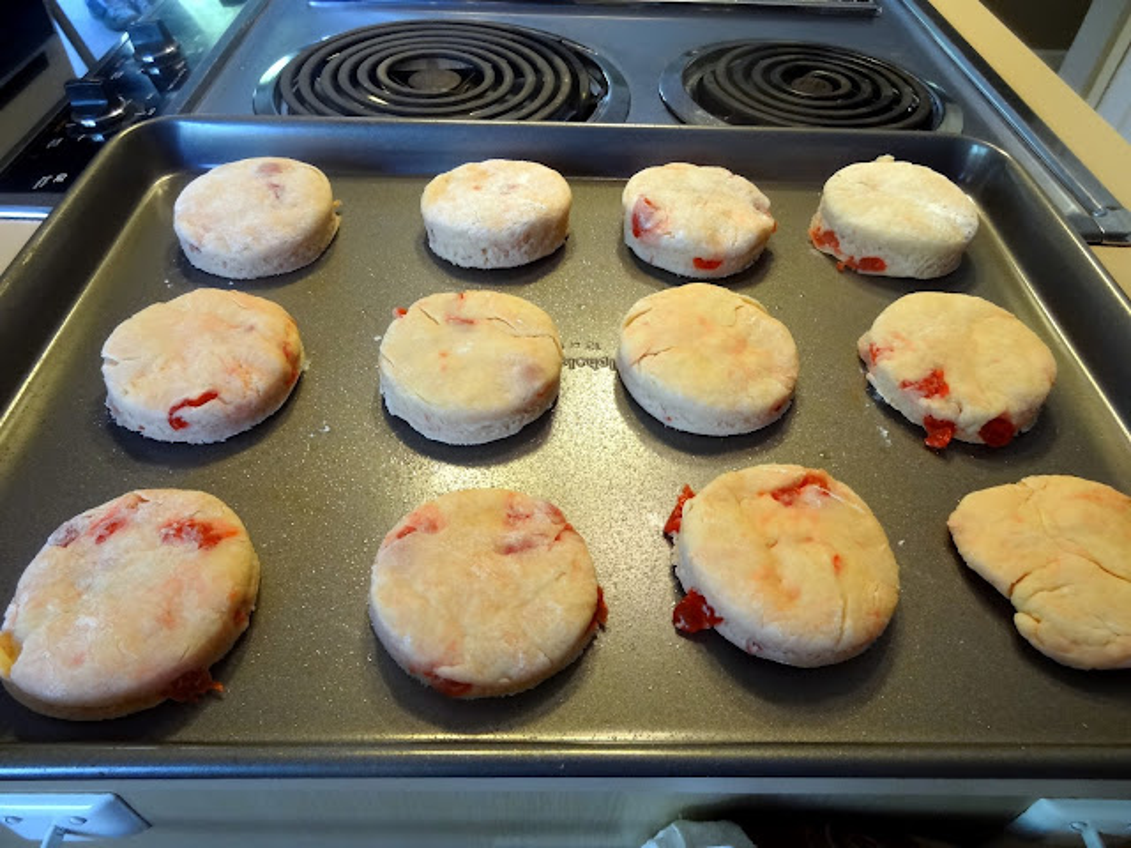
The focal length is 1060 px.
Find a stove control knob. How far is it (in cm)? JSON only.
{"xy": [98, 108], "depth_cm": 58.8}
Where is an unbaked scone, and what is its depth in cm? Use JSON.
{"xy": [485, 592], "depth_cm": 40.7}
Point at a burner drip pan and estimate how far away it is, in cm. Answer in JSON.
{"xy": [446, 75], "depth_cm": 63.8}
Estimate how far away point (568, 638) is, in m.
0.400
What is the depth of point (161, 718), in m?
0.388
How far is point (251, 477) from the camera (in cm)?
45.6
